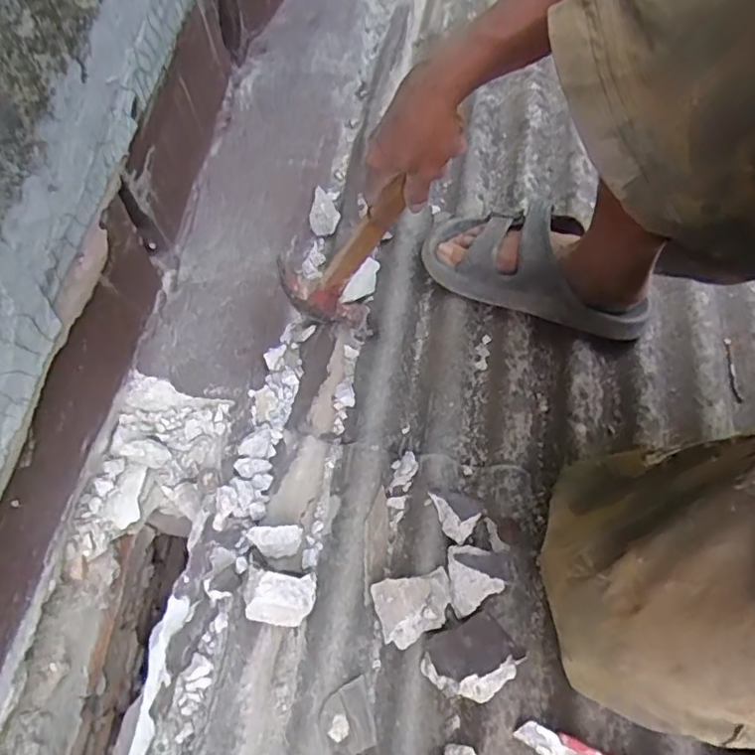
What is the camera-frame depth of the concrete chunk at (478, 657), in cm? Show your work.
Edge pixels: (437, 688), (503, 629)
Physical size parallel to the image plane ≈ 7.5 cm
Apparent size = √((503 − 437)² + (688 − 629)²) = 89 px
Focal length ≈ 580 px
Depth = focal length × physical size ÷ apparent size = 580 × 7.5 ÷ 89 = 48.9 cm
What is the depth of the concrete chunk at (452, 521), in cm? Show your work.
Edge pixels: (429, 492), (462, 544)
Physical size parallel to the image plane ≈ 6.1 cm
Apparent size = √((462 − 429)² + (544 − 492)²) = 62 px
Depth = focal length × physical size ÷ apparent size = 580 × 6.1 ÷ 62 = 57.1 cm
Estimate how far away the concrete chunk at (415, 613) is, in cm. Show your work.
Edge pixels: (376, 615), (450, 596)
Physical size parallel to the image plane ≈ 6.7 cm
Apparent size = √((450 − 376)² + (615 − 596)²) = 76 px
Depth = focal length × physical size ÷ apparent size = 580 × 6.7 ÷ 76 = 51.1 cm
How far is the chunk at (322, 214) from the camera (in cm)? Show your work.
Edge pixels: (330, 191), (319, 237)
Physical size parallel to the image plane ≈ 6.1 cm
Apparent size = √((330 − 319)² + (237 − 191)²) = 47 px
Depth = focal length × physical size ÷ apparent size = 580 × 6.1 ÷ 47 = 75.3 cm
